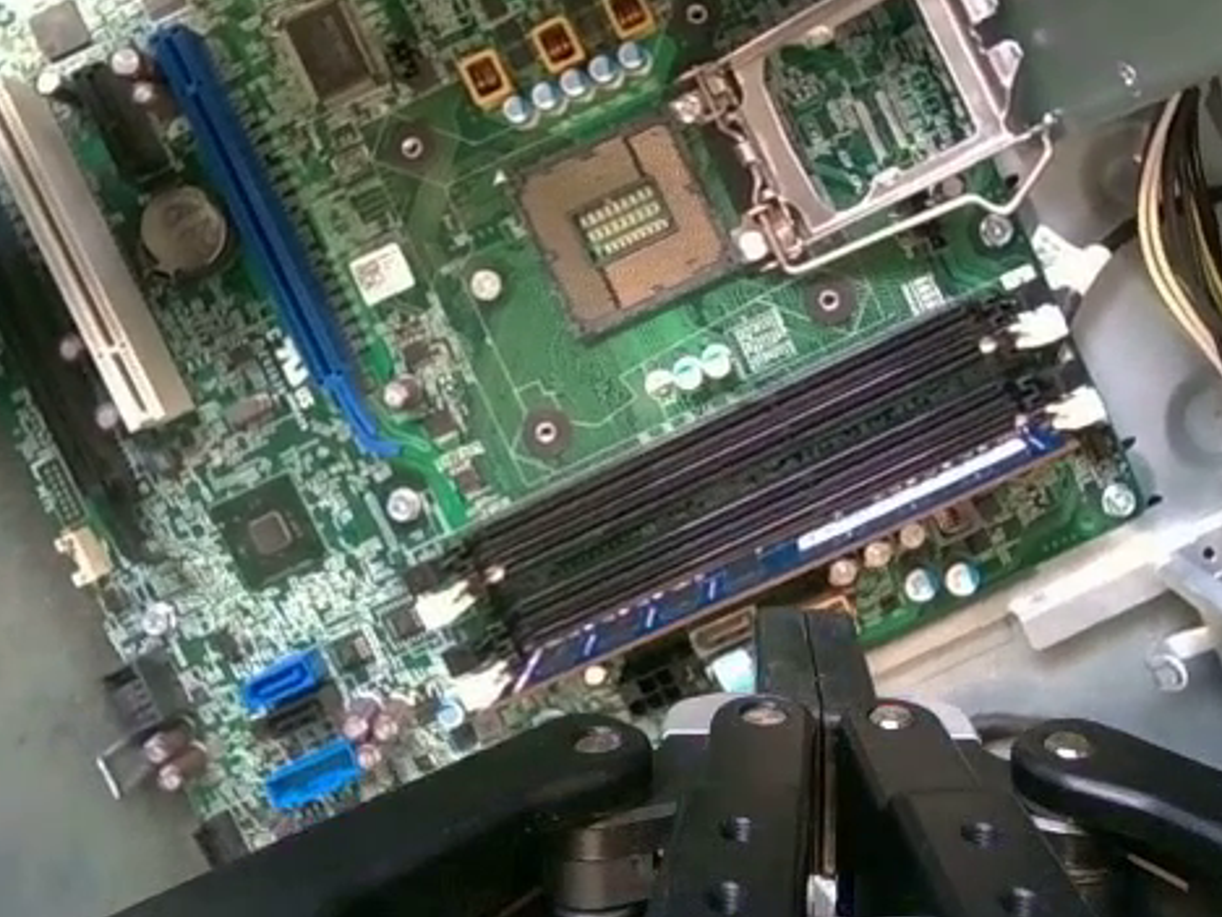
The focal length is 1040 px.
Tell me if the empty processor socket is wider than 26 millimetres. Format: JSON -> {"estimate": true}
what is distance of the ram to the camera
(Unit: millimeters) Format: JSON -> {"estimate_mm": 225}
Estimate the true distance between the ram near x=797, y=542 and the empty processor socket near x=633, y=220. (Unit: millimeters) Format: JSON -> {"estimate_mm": 84}
